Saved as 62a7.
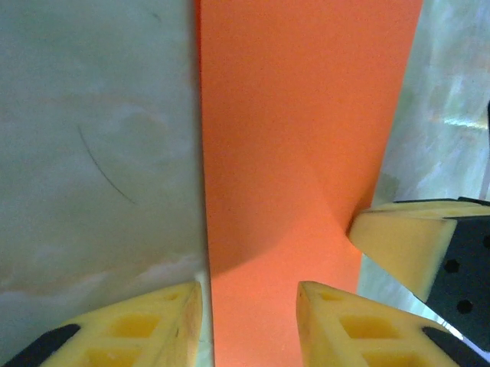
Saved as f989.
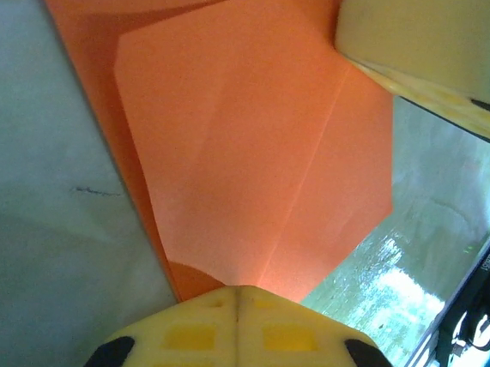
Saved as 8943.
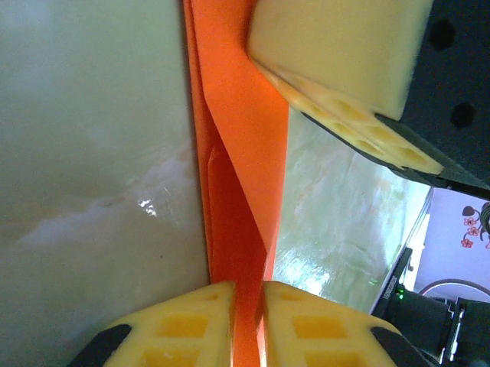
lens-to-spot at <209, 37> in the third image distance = 6.8 centimeters
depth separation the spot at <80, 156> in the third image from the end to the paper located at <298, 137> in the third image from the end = 4.2 centimeters
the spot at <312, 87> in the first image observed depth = 10.0 centimeters
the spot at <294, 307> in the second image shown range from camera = 7.7 centimeters
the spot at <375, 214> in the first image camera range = 13.7 centimeters
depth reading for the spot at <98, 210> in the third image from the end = 6.6 centimeters
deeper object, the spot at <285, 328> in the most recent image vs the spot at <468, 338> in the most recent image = The spot at <468, 338> in the most recent image
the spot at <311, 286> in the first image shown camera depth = 8.4 centimeters
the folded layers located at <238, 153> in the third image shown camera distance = 8.4 centimeters
